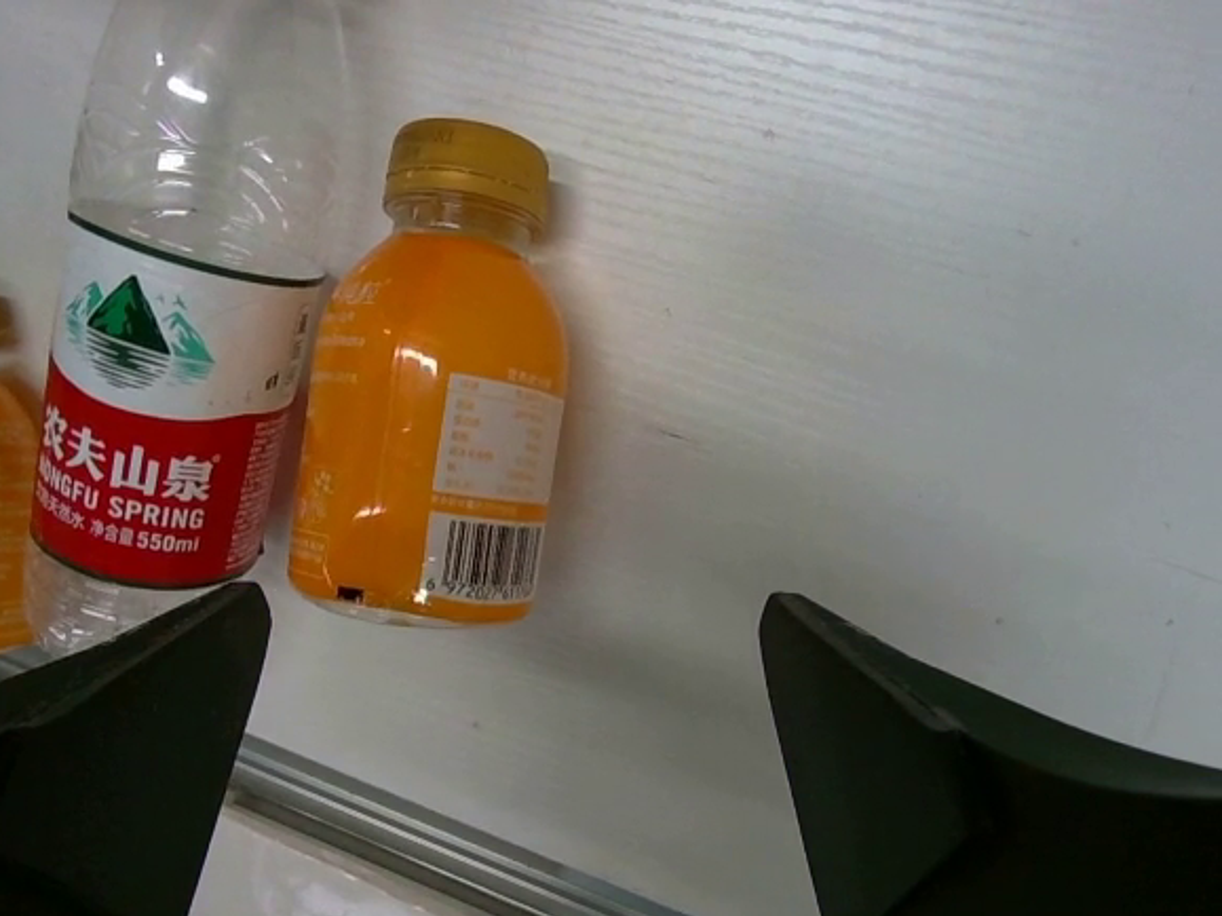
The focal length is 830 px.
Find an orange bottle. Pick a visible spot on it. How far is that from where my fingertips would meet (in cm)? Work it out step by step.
Where the fingertips would meet: pixel (512, 611), depth ≈ 14.9 cm
Orange bottle: pixel (435, 402), depth ≈ 18.8 cm
Forward = object depth - fingertip depth = 18.8 - 14.9 = 3.9 cm
Right of the fingertips ≈ -1.9 cm
Down from the fingertips ≈ -4.3 cm
Distance = √(forward² + right² + down²) = √(3.9² + (-1.9)² + (-4.3)²) = 6.1 cm
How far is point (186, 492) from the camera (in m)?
0.218
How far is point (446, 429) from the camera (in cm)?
18.9
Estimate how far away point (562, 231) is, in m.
0.225
